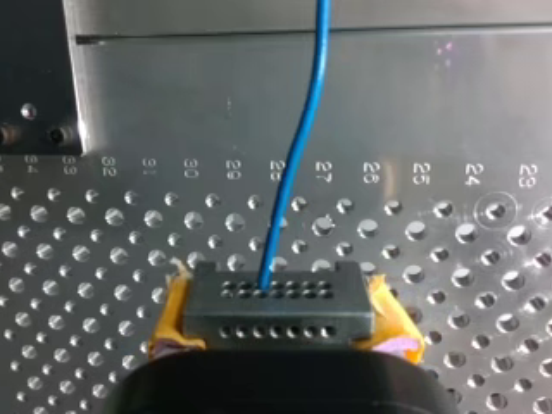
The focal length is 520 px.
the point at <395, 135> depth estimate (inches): 8.4
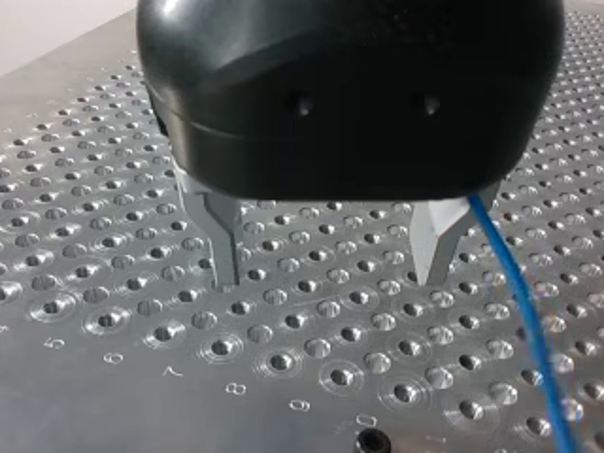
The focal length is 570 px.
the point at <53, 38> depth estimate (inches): 53.8
